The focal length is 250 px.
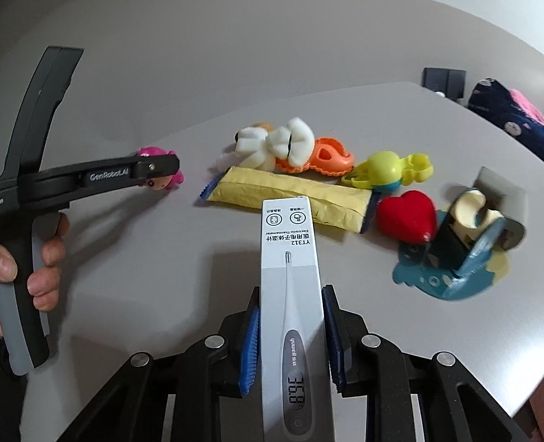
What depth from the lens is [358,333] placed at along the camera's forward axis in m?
0.08

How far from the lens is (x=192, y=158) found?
0.32 metres

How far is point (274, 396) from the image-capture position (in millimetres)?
74

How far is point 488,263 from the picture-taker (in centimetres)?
14.0

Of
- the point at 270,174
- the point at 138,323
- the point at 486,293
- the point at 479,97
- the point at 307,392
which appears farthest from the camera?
the point at 479,97

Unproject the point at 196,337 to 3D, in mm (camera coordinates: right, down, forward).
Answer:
(-52, 77, 150)

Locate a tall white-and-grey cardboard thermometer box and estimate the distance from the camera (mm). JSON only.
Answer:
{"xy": [291, 284], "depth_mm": 105}

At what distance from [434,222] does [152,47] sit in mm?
420

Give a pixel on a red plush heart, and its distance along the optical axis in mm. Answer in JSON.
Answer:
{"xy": [407, 215], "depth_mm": 162}

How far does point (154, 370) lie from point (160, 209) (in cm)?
21.5

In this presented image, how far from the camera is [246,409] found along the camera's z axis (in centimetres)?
11.3

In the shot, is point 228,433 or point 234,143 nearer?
point 228,433

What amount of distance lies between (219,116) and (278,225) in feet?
1.12

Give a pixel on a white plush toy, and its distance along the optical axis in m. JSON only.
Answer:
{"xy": [277, 145], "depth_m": 0.216}

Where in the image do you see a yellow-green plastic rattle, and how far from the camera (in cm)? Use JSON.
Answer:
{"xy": [387, 170], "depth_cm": 18.5}

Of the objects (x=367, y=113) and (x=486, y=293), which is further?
(x=367, y=113)

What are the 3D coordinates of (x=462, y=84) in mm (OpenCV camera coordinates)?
(501, -384, 456)

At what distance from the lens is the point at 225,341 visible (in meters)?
0.08

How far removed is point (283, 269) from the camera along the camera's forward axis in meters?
0.11

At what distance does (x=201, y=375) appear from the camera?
0.06 metres

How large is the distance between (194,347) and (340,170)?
0.20 metres

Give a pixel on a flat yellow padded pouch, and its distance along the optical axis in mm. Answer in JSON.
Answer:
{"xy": [285, 187], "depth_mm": 200}
